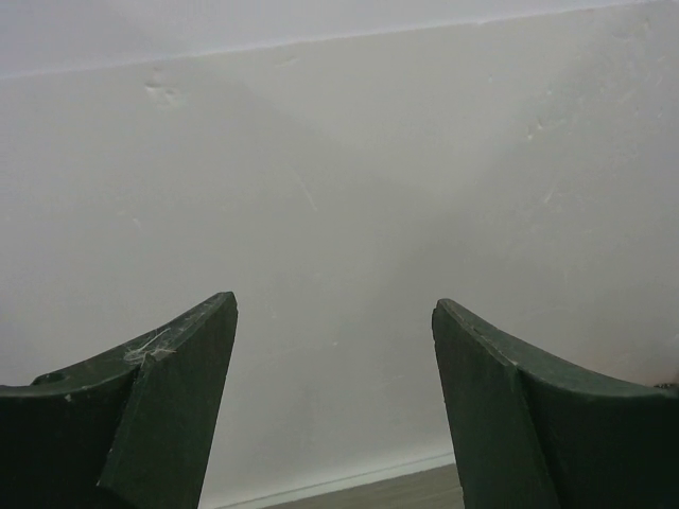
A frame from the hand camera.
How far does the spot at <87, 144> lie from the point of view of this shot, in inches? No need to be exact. 16
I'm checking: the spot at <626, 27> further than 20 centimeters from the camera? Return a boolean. True
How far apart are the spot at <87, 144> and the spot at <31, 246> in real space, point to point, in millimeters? 127
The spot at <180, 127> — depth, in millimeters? 408
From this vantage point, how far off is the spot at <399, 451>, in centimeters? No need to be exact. 62
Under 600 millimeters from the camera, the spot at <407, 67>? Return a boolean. True
